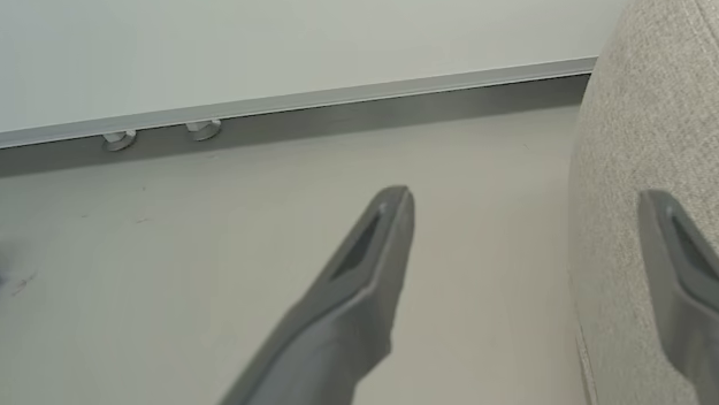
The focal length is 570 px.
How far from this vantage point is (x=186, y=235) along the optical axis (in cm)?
63.6

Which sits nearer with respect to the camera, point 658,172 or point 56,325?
point 658,172

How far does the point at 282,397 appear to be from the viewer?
7.4cm

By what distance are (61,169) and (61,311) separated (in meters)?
0.21

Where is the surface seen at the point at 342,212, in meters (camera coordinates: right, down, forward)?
(-0.015, 0.010, 0.597)

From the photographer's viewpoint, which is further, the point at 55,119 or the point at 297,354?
the point at 55,119

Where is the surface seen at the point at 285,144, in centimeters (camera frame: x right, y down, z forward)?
(-8.1, -6.7, 68.6)

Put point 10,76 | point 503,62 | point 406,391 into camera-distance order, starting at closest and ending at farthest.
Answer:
point 406,391
point 503,62
point 10,76

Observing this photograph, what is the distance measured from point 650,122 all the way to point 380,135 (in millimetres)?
482

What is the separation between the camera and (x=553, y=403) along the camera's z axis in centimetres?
41.7

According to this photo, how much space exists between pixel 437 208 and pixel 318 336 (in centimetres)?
49.1

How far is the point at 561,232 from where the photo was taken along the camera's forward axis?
1.655ft

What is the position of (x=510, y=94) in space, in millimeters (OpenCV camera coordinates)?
(174, -126, 643)

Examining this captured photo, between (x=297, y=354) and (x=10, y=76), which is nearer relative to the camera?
(x=297, y=354)

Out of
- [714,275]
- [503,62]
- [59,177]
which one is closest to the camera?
[714,275]

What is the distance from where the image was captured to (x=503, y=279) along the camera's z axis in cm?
49.5

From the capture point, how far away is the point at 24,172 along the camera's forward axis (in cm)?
77.6

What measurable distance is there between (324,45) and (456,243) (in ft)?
0.75

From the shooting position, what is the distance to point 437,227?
0.55 m

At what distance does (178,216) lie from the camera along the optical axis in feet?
2.15

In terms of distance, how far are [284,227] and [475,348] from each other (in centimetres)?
23.8

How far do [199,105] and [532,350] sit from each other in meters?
0.42

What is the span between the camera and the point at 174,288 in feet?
1.96
